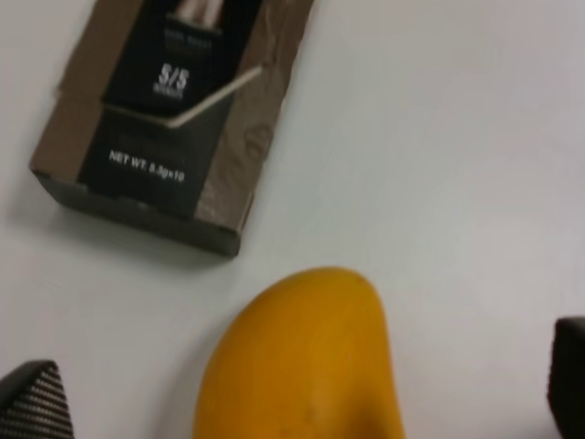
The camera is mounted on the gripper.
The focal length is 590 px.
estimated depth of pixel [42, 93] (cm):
22.0
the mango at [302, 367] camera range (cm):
13.8
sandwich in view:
No.
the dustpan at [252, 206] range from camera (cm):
Can't see any dustpan.
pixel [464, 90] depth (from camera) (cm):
24.1
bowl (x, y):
Not in view.
